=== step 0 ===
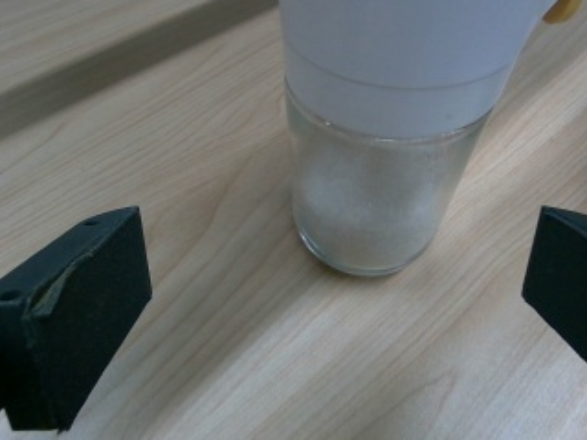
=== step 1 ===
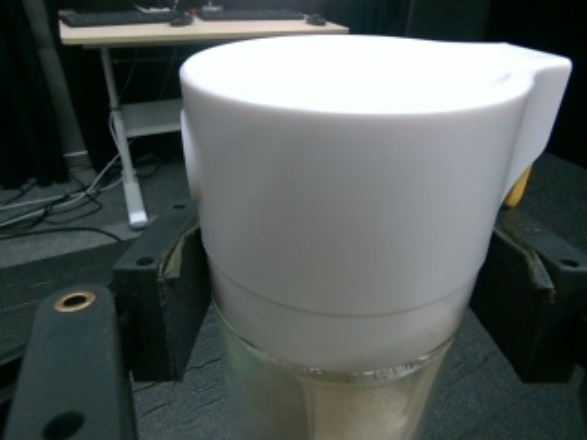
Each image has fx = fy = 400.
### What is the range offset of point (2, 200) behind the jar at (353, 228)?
Close to 162.6 centimetres.

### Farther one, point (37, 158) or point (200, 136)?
Probably point (37, 158).

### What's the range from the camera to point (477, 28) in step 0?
9.3 centimetres from the camera.

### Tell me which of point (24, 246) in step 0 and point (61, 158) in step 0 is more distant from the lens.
Point (61, 158) in step 0 is farther.

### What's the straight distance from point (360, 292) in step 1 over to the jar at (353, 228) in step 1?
About 1.2 centimetres apart.

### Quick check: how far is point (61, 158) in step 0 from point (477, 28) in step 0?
I'd say 24.0 centimetres.

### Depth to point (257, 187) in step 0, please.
That's 22.9 centimetres.

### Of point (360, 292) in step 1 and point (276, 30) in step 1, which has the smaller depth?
Looks like point (360, 292) in step 1.

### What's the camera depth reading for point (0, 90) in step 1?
The camera is 156.6 centimetres from point (0, 90) in step 1.

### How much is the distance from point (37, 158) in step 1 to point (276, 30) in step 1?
Best guess: 115.4 centimetres.

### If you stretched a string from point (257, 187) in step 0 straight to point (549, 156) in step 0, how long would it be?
Straight line: 17.6 centimetres.

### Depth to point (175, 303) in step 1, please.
7.9 centimetres, roughly.

